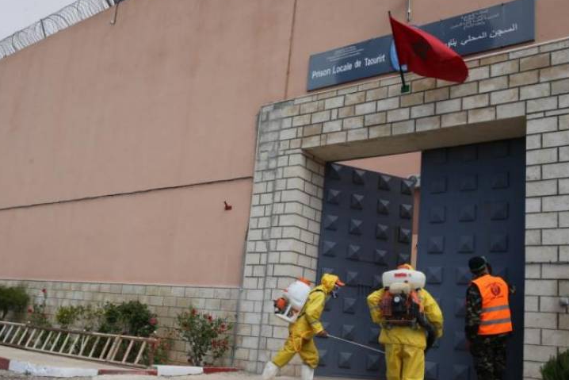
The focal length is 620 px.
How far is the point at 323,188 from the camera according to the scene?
10.2m

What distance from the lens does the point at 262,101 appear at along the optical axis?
1057cm

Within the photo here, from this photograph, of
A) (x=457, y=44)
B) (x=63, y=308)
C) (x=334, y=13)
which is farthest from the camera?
(x=63, y=308)

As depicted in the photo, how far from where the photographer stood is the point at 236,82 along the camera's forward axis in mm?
11055

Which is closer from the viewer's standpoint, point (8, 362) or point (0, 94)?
point (8, 362)

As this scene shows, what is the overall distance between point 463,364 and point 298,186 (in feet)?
11.5

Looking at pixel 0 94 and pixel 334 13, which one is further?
pixel 0 94

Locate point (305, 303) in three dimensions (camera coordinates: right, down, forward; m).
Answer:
(0.25, 1.33, 7.24)

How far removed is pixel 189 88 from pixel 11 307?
6.22 m

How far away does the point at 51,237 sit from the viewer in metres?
13.6

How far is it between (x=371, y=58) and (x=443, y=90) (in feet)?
4.53

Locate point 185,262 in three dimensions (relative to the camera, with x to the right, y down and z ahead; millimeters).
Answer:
(-1721, 1261, 10660)

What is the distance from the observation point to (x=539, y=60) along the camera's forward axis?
302 inches

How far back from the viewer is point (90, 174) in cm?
1324

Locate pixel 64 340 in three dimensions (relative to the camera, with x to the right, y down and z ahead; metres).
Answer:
(-3.82, 2.61, 10.58)

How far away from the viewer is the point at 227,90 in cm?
1114

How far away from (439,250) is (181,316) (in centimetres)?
422

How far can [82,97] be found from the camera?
1426 centimetres

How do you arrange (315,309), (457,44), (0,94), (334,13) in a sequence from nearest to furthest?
(315,309), (457,44), (334,13), (0,94)

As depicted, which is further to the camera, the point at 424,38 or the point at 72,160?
the point at 72,160

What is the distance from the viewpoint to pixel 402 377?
5563mm

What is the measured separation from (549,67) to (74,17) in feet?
38.8

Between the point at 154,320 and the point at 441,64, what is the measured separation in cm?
596
